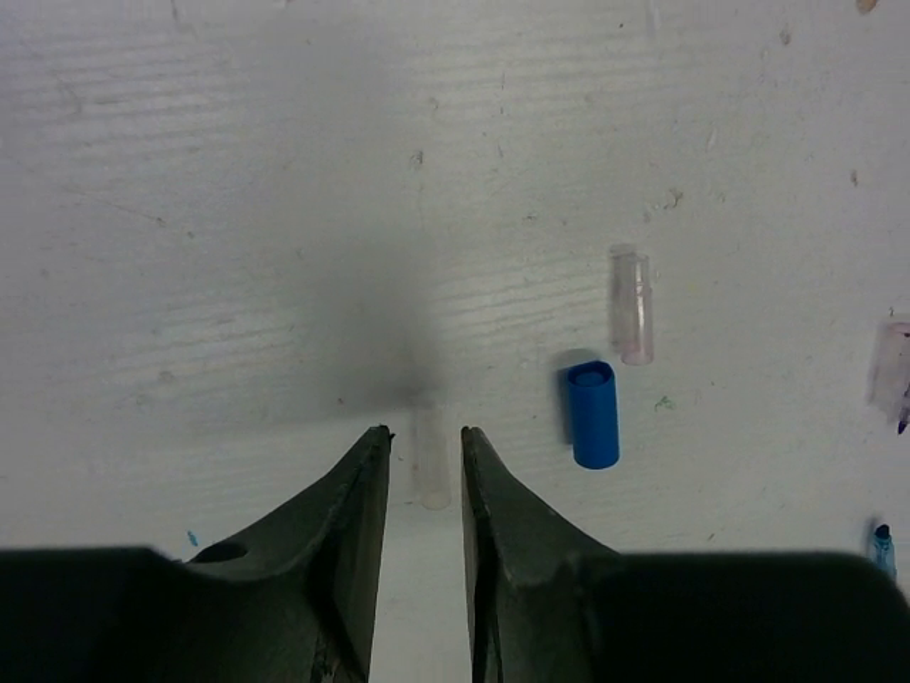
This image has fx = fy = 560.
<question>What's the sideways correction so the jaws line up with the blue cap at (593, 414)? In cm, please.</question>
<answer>4.7 centimetres to the right</answer>
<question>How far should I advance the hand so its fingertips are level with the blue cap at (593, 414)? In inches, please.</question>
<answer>0.6 inches</answer>
